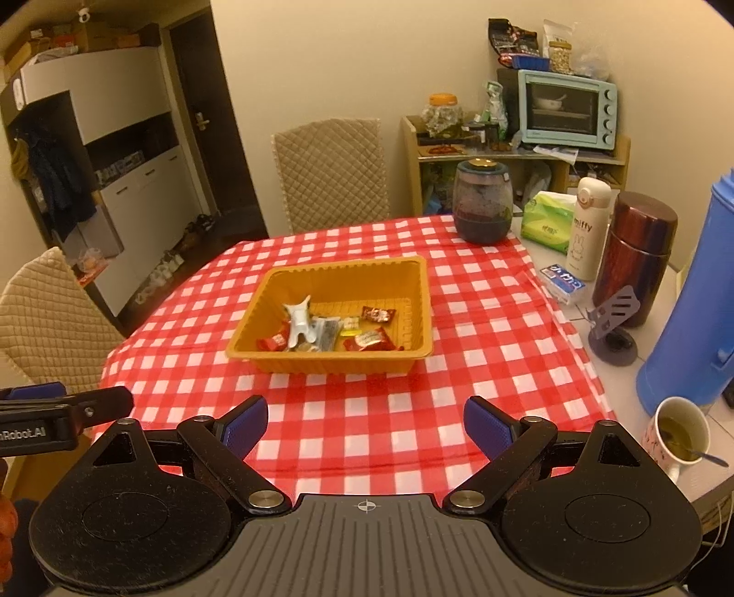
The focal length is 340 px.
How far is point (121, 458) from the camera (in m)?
0.068
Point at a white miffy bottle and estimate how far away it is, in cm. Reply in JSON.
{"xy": [590, 222], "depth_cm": 47.2}
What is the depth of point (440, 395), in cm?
41.6
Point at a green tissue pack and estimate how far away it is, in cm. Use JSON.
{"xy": [549, 212], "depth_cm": 61.4}
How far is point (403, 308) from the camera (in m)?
0.548
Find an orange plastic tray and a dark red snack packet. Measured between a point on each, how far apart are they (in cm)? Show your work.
Orange plastic tray: pixel (342, 287), depth ≈ 57.2 cm
Dark red snack packet: pixel (375, 339), depth ≈ 46.7 cm
Difference in the image plane ≈ 9.5 cm
Depth difference = 57.2 - 46.7 = 10.5 cm
Straight-line distance = √(difference in the image plane² + depth difference²) = √(9.5² + 10.5²) = 14.2 cm
